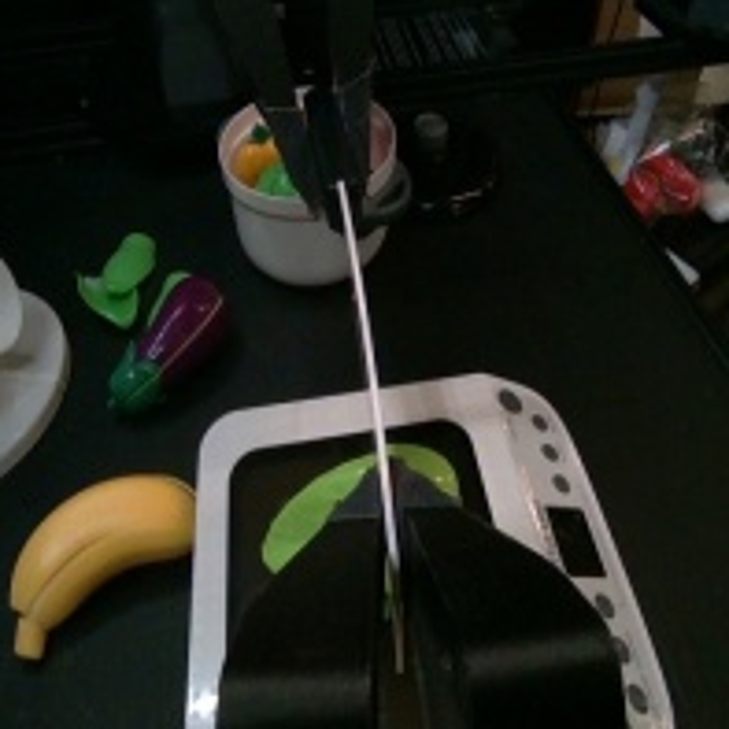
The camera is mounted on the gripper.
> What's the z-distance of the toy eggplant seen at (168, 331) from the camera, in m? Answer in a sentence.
Measured from the camera, the toy eggplant seen at (168, 331) is 0.359 m away.
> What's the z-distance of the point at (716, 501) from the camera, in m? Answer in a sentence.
Measured from the camera, the point at (716, 501) is 0.322 m away.
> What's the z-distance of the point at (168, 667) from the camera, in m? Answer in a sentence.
Measured from the camera, the point at (168, 667) is 0.269 m away.
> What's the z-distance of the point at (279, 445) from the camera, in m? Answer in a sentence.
Measured from the camera, the point at (279, 445) is 0.326 m away.
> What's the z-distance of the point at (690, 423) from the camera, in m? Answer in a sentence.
Measured from the camera, the point at (690, 423) is 0.355 m away.
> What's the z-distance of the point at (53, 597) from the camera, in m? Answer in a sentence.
Measured from the camera, the point at (53, 597) is 0.273 m away.
